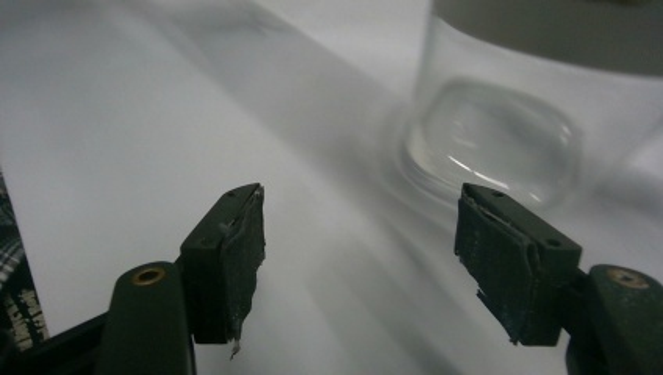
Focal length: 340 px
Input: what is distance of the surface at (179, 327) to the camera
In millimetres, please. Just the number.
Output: 53
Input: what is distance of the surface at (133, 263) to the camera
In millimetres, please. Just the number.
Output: 131
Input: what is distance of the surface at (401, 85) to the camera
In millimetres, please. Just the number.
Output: 177
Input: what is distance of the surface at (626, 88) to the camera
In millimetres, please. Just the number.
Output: 166
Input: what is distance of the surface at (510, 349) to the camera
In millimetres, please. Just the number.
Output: 110
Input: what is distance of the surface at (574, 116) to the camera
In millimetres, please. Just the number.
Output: 159
